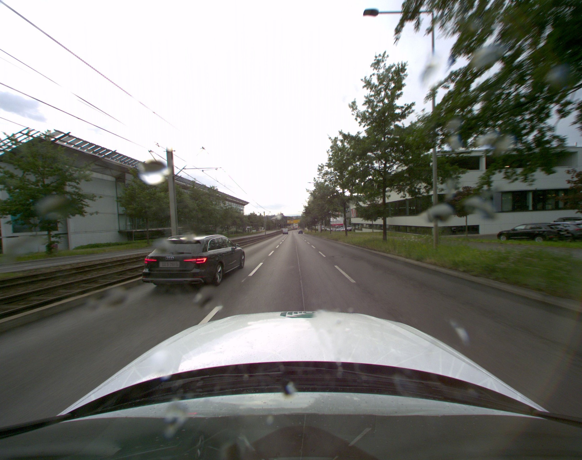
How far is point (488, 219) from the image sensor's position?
27053 mm

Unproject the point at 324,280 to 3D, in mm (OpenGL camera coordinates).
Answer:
(864, -1527, -6456)

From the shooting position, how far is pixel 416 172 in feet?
41.0

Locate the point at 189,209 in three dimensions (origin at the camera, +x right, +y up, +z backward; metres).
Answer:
(-20.22, 3.59, -41.67)

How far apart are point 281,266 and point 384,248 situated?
7138 millimetres

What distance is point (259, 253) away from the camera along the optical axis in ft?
47.5

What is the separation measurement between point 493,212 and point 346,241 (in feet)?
67.0

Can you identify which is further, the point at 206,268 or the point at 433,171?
the point at 433,171

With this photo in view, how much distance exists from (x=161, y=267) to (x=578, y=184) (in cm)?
2616

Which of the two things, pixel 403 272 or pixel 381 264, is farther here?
pixel 381 264

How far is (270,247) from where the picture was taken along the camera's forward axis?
1952cm

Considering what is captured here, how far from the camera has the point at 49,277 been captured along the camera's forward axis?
8.15 m

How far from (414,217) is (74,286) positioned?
3455 centimetres

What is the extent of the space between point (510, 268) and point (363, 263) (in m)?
4.81

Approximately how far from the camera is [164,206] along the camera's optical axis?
34.3m

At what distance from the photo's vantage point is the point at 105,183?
147ft

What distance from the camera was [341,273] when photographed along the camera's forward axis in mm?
7626

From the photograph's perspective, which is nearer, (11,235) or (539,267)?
(539,267)

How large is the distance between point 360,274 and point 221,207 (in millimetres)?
60219

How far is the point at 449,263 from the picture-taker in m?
7.48

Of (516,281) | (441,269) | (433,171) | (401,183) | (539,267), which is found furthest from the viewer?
(401,183)

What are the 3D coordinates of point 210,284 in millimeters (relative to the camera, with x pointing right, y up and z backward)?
(-2166, -1417, -5576)

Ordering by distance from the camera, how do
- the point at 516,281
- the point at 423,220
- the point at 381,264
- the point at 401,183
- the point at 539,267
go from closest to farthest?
1. the point at 516,281
2. the point at 539,267
3. the point at 381,264
4. the point at 401,183
5. the point at 423,220
